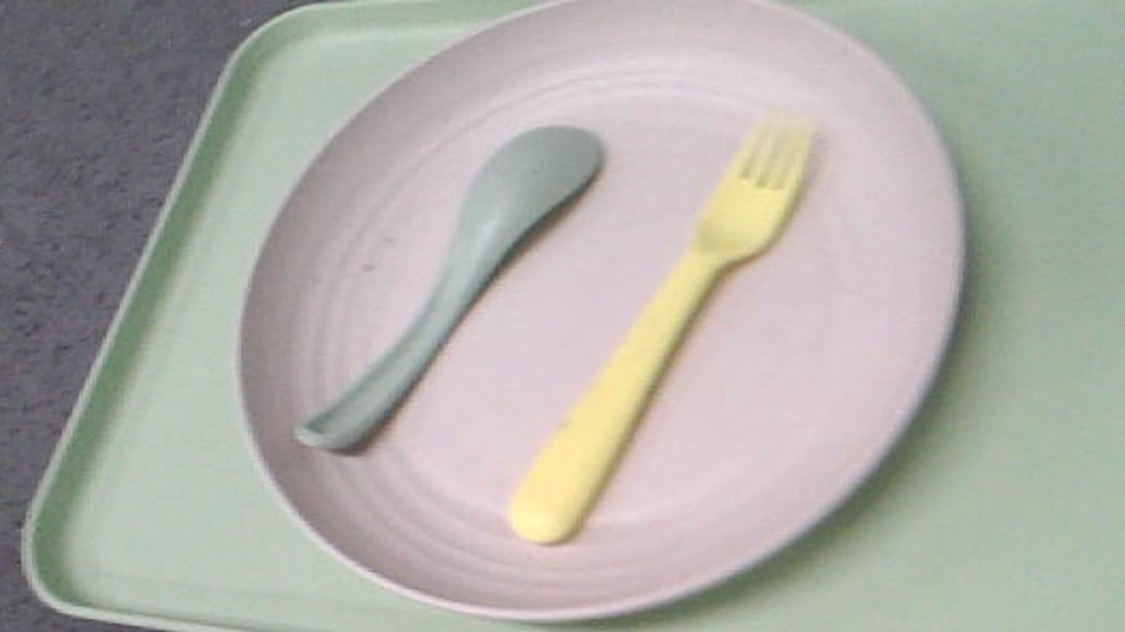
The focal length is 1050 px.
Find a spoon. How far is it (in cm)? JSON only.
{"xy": [545, 165], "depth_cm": 36.1}
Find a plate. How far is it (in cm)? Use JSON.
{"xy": [805, 366], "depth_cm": 31.4}
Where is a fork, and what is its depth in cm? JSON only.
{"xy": [748, 208], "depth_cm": 34.3}
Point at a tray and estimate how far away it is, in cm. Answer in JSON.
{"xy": [1085, 515], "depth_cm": 27.4}
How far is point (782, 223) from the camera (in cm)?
33.8
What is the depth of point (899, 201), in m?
0.314
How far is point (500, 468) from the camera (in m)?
0.326
